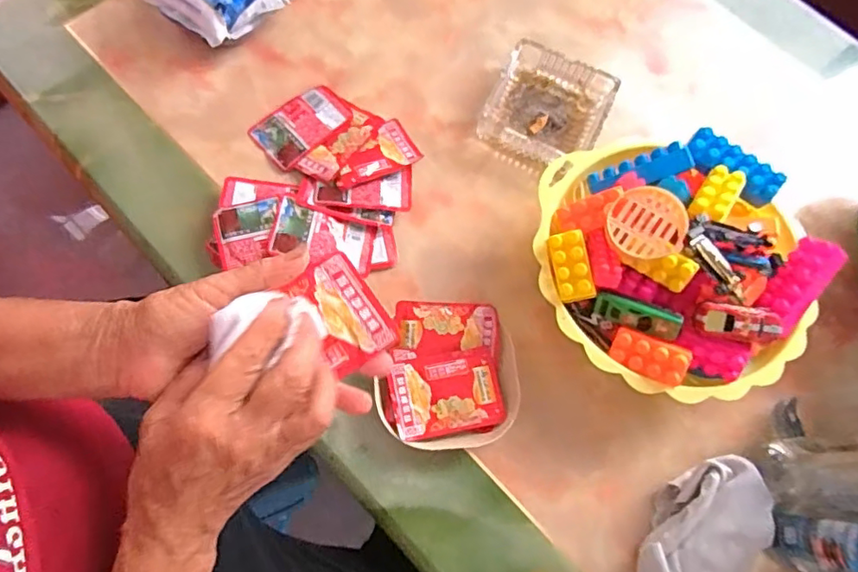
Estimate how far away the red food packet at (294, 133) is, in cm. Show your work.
Opposite edges: (264, 153), (337, 95)
Real size ~ 10.1 cm
Size in the image = sqrt((337 - 264)**2 + (153 - 95)**2) = 93 px
Focal length ~ 570 px
Distance = focal length * real size / size in the image = 570 * 10.1 / 93 = 61.9 cm
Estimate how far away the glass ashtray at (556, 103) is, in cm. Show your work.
Opposite edges: (494, 87), (600, 133)
Real size ~ 12.6 cm
Size in the image = sqrt((600 - 494)**2 + (133 - 87)**2) = 116 px
Distance = focal length * real size / size in the image = 570 * 12.6 / 116 = 61.9 cm
